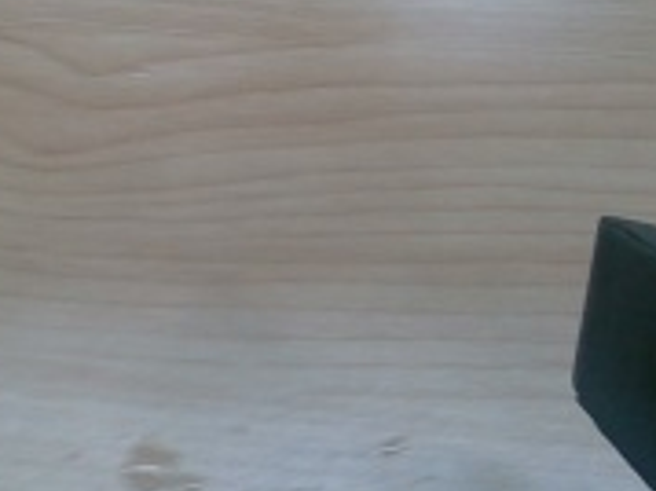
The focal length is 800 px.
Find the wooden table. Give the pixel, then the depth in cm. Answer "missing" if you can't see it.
<371, 49>, 18.6 cm
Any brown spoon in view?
No
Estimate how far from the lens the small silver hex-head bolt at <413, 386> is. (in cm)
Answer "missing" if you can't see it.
missing
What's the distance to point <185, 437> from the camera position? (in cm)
13.1 cm
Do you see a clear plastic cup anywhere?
No
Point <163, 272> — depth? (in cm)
14.9 cm
